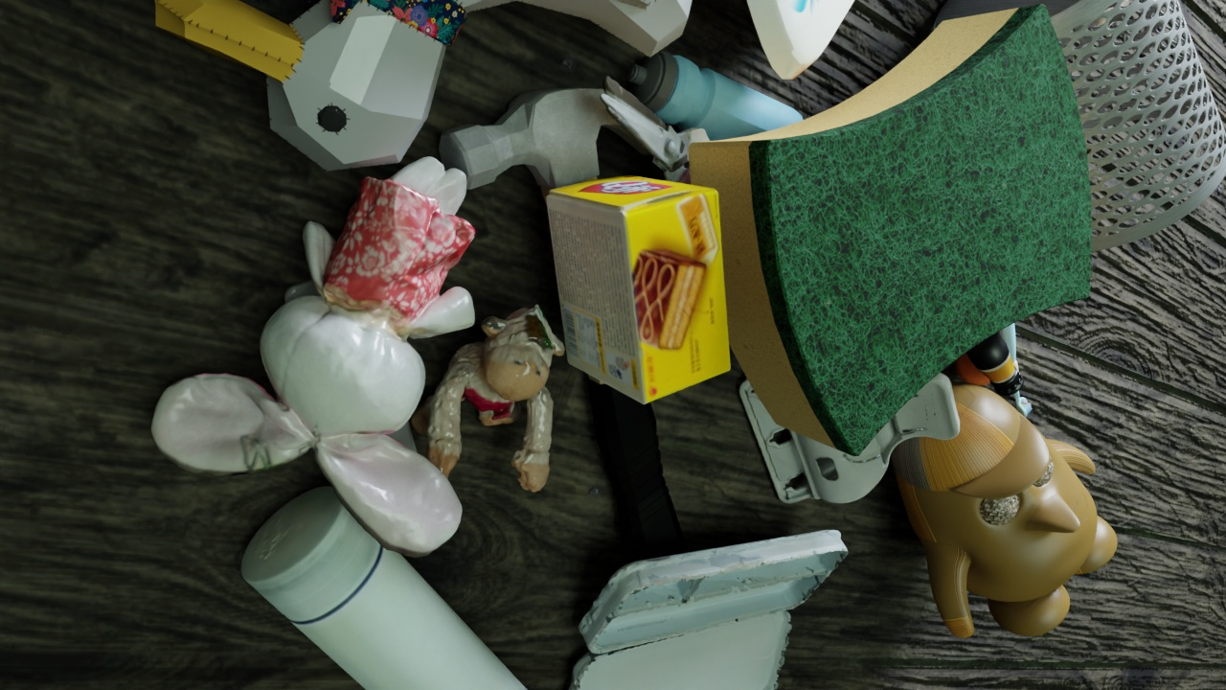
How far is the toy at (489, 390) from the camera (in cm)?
50.1
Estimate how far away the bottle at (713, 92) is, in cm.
55.1
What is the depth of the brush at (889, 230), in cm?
54.9
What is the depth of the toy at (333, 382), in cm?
44.0
